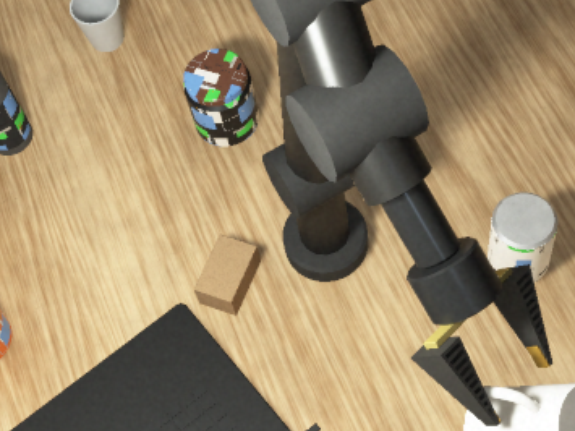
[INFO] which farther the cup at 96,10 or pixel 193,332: the cup at 96,10
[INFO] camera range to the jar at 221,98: 1.4 m
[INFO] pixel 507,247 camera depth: 1.3 m
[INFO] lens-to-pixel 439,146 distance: 1.5 m
